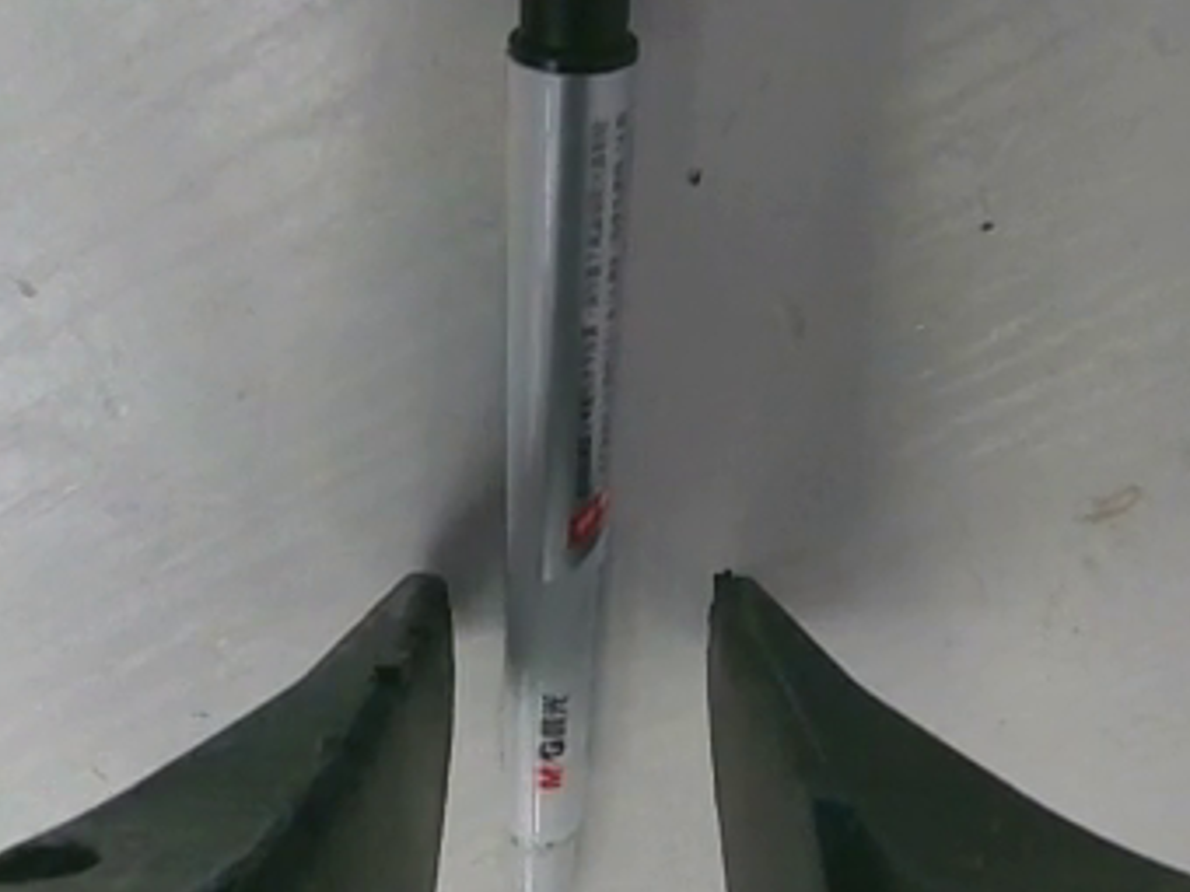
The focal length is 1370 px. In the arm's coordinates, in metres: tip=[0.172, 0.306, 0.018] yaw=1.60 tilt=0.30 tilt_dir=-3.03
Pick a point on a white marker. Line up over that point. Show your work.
White marker: at (568, 47)
Spot straight below the gripper: (580, 601)
Gap right in the picture ≈ 0.000 m
Gap up in the picture ≈ 0.064 m
Picture right, in the arm's axes = (cos(yaw), sin(yaw)) = (cos(1.60), sin(1.60)) = (-0.029, 1.000)
Picture up, in the arm's axes = (-sin(yaw), cos(yaw)) = (-1.000, -0.029)
Move = gap right · picture right + gap up · picture up = 0.000 · (-0.029, 1.000) + 0.064 · (-1.000, -0.029) = (-0.064, -0.002) m
Target = tip + move = (0.172, 0.306) + (-0.064, -0.002) = (0.108, 0.304) m
Length of the move = √((-0.064)² + (-0.002)²) = 0.064 m
Lined up before moving (within 0.02 m)? 0.064 ≥ 0.02, so no
